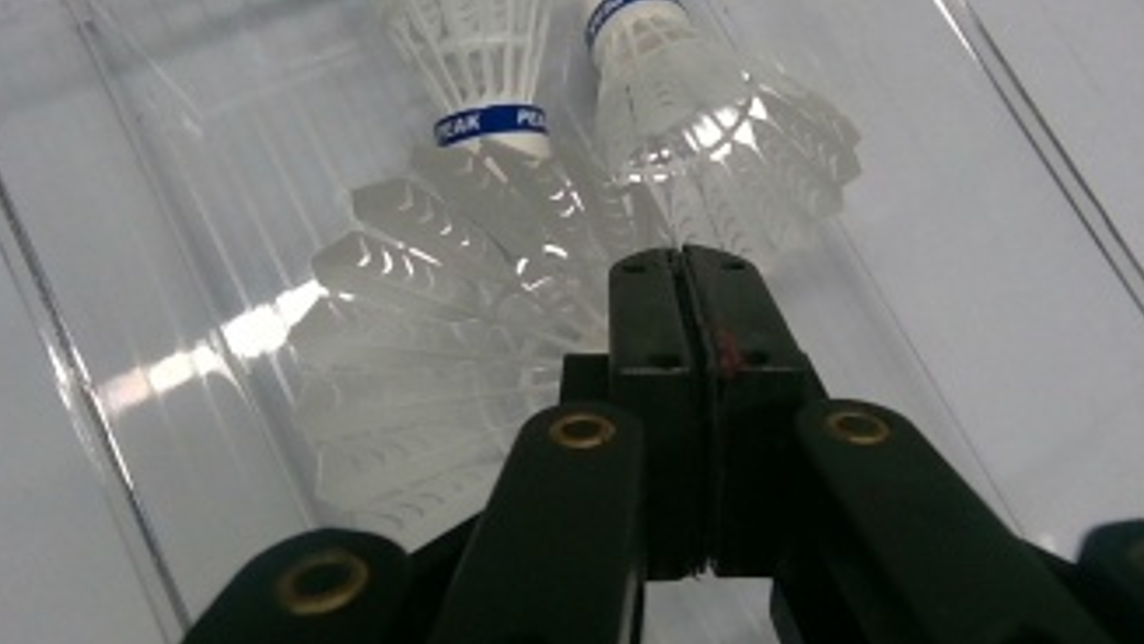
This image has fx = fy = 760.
true width of the white plastic shuttlecock at 715,131 = 0.032 meters
the white plastic shuttlecock at 715,131 tip-to-tip length = 0.068 meters
the white plastic shuttlecock at 715,131 distance to camera = 0.158 meters
